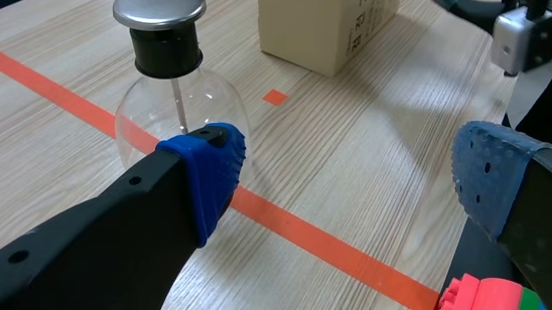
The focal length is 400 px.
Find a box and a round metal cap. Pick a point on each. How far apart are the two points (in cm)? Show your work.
Box: at (324, 5), depth ≈ 37.5 cm
Round metal cap: at (149, 7), depth ≈ 21.3 cm
Offset in the image plane ≈ 11.0 cm
Depth offset = 37.5 − 21.3 = 16.2 cm
Distance = √(offset in the image plane² + depth offset²) = √(11.0² + 16.2²) = 19.6 cm
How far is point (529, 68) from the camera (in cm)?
30.5
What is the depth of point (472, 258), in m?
0.288
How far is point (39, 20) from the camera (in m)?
0.475
